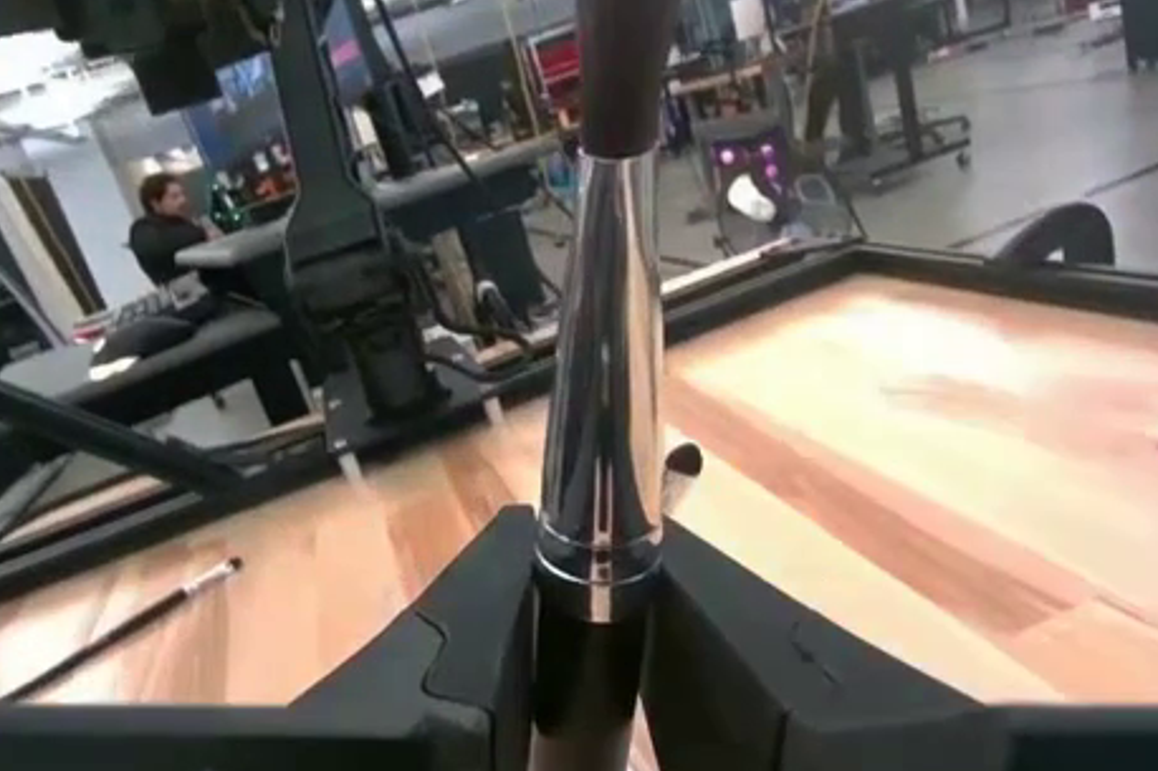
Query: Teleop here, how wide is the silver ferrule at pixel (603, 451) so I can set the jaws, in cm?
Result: Around 1.0 cm across.
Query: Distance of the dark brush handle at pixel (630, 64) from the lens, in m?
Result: Roughly 0.065 m.
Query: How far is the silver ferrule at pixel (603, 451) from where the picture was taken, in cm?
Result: Depth: 8.1 cm.
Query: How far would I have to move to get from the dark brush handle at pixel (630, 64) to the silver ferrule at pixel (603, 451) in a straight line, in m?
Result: Approximately 0.035 m.
